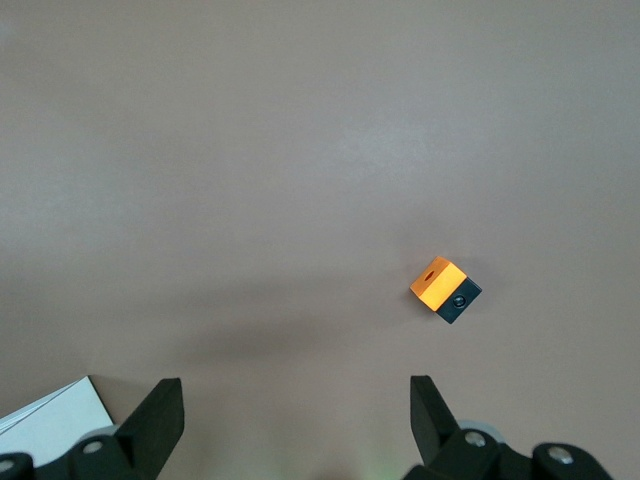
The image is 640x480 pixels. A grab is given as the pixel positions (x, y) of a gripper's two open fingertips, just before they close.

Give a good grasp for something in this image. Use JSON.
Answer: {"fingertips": [[425, 308], [463, 269]]}

